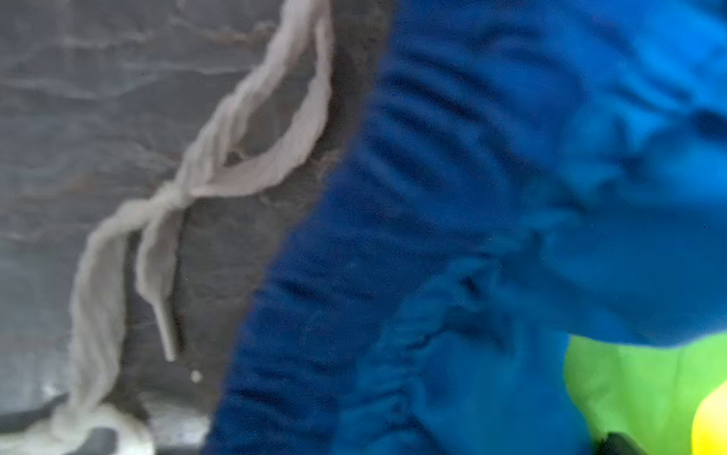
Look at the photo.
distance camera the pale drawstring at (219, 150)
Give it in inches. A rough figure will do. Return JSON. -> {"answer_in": 3}
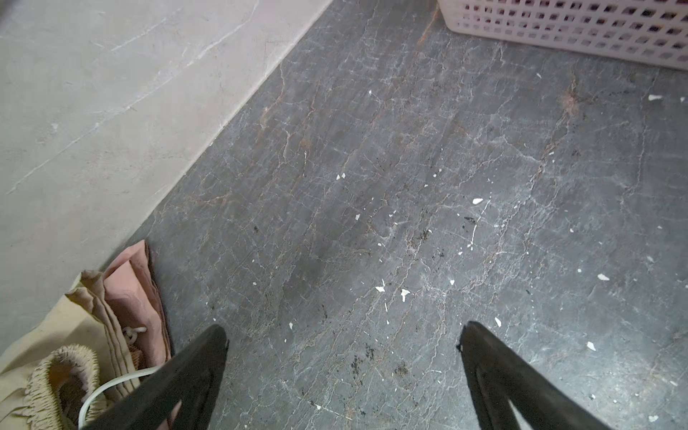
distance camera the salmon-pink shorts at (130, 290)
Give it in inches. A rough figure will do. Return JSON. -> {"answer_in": 13}
